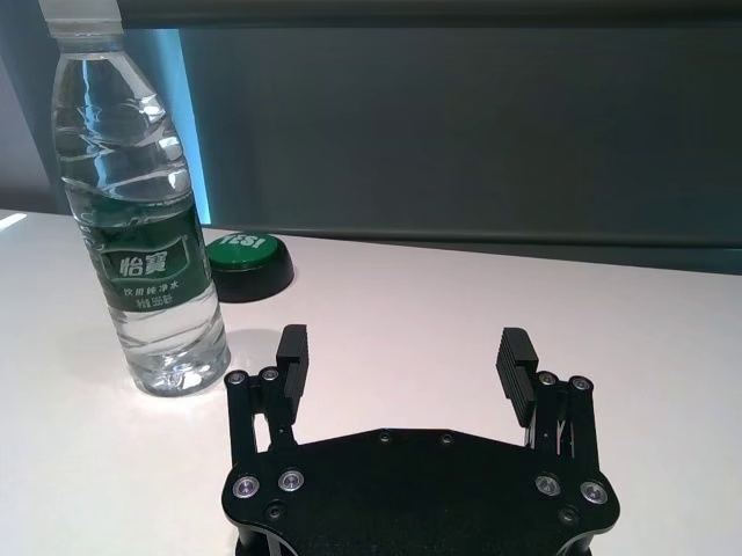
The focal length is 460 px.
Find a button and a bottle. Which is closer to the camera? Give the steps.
Button: at (244, 261), depth ≈ 38.9 cm
Bottle: at (139, 231), depth ≈ 24.0 cm
Compare the depths: 24.0 < 38.9
Answer: bottle
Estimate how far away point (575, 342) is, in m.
0.347
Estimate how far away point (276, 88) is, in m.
0.902
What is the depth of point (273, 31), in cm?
84.7
